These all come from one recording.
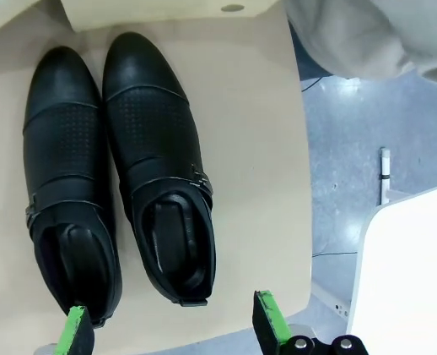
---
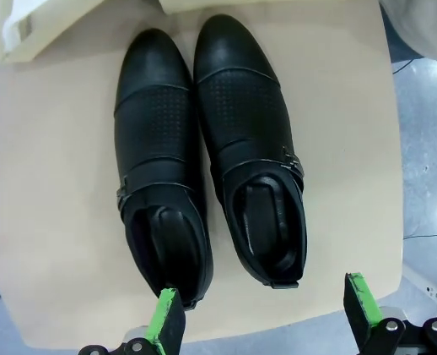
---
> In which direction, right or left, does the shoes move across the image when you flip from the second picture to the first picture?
Left.
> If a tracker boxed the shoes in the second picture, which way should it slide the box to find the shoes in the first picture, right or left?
Left.
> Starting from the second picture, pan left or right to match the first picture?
Right.
